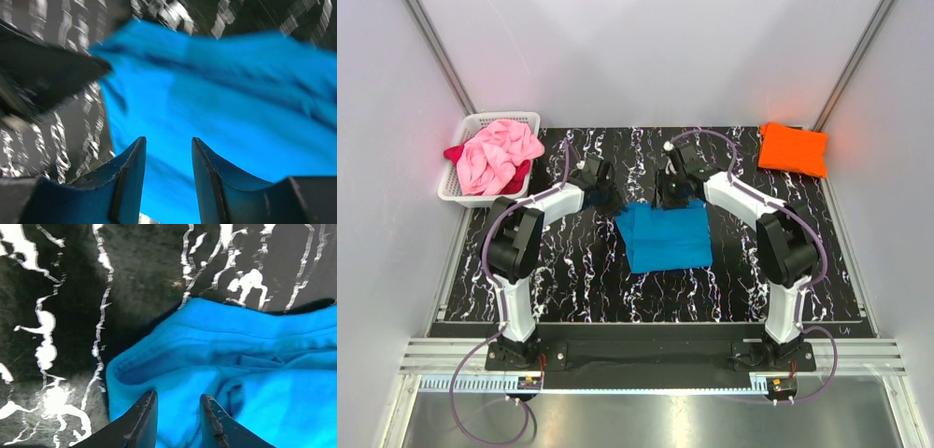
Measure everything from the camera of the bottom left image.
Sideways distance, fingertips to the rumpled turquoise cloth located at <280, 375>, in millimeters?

Right: 63 mm

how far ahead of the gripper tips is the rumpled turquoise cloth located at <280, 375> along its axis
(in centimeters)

3 cm

